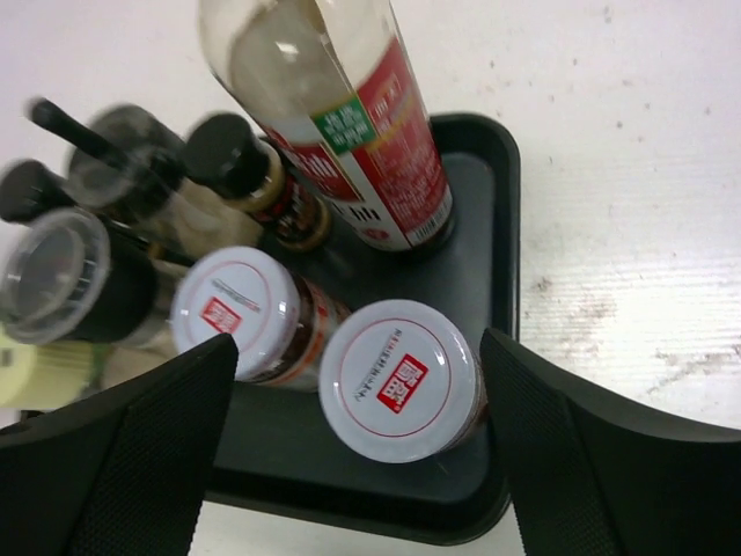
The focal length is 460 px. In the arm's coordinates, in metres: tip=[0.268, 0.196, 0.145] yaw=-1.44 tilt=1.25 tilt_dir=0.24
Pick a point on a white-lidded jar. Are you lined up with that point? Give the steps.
White-lidded jar: at (402, 394)
Where the gripper would land if it went straight down: (386, 357)
Offset right in the image ~ 0.005 m
Offset up in the image ~ -0.014 m
Image right, in the arm's axes = (cos(yaw), sin(yaw)) = (cos(-1.44), sin(-1.44)) = (0.130, -0.991)
Image up, in the arm's axes = (-sin(yaw), cos(yaw)) = (0.991, 0.130)
Move = offset right * image right + offset up * image up = 0.005 * (0.130, -0.991) + (-0.014) * (0.991, 0.130) = (-0.013, -0.007) m
Goal = tip + move = (0.268, 0.196) + (-0.013, -0.007) = (0.255, 0.189) m
Length of the move = sqrt((-0.013)**2 + (-0.007)**2) = 0.015 m
Lined up (within 0.02 m)? 0.015 < 0.02, so yes
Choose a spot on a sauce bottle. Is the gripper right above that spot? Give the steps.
Sauce bottle: at (317, 68)
Where the gripper would land if it went straight down: (386, 357)
Offset right in the image ~ 0.004 m
Offset up in the image ~ 0.075 m
Image right, in the arm's axes = (cos(yaw), sin(yaw)) = (cos(-1.44), sin(-1.44)) = (0.130, -0.991)
Image up, in the arm's axes = (-sin(yaw), cos(yaw)) = (0.991, 0.130)
Move = offset right * image right + offset up * image up = 0.004 * (0.130, -0.991) + 0.075 * (0.991, 0.130) = (0.075, 0.006) m
Goal = tip + move = (0.268, 0.196) + (0.075, 0.006) = (0.343, 0.202) m
Length of the move = sqrt(0.075**2 + 0.006**2) = 0.075 m
Lined up (within 0.02 m)? 0.075 >= 0.02, so no
